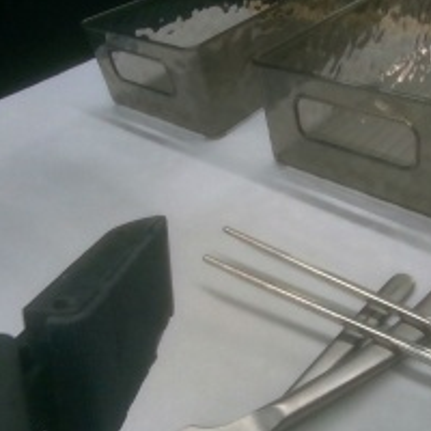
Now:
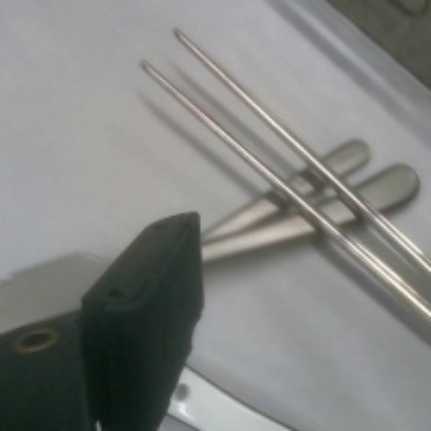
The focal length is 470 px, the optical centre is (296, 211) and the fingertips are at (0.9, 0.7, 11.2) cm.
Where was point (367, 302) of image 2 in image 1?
out of view
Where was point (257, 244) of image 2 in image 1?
[347, 381]
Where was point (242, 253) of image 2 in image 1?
[336, 393]
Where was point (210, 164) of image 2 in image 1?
[280, 325]
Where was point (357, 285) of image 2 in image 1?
out of view
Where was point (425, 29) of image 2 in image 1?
[423, 176]
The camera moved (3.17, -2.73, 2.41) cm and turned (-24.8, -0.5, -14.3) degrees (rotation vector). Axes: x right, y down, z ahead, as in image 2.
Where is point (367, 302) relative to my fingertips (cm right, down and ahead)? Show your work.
In image 1: out of view, so can't triangulate
Depth by eye ≈ 18.4 cm
Right of the camera = (x - centre x) * depth / focal length = (367 - 296) * 18.4 / 470 = 2.8 cm
Down from the camera = (y - centre y) * depth / focal length = (302 - 211) * 18.4 / 470 = 3.6 cm
Offset = (right, down, depth) - fingertips = (2.8, 3.6, 18.4) - (0.9, 0.7, 11.2) = (1.9, 2.9, 7.2) cm
Is that point where the fingertips would close? no
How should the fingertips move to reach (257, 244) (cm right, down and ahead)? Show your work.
In image 1: (347, 381)
Lens distortion: small
Without the rotation = (347, 381) rotated by (24.8, 0.5, 14.3) degrees = (332, 180)
Shift in x = 332 - 257 = 75 px
Pixels from centre = 332 - 296 = 36 px
Depth = (focal length * move right - pixels from centre * move ahead) / shift = (470 * 3.17 - 36 * 2.41) / 75 = (1489.9 - 86.76) / 75 = 1403.14 / 75 = 18.7 cm
Right of the camera = (x - centre x) * depth / focal length = (257 - 296) * 18.7 / 470 = -1.6 cm
Down from the camera = (y - centre y) * depth / focal length = (244 - 211) * 18.7 / 470 = 1.3 cm
Offset = (right, down, depth) - fingertips = (-1.6, 1.3, 18.7) - (0.9, 0.7, 11.2) = (-2.5, 0.6, 7.5) cm
Is that point where the fingertips would close? no
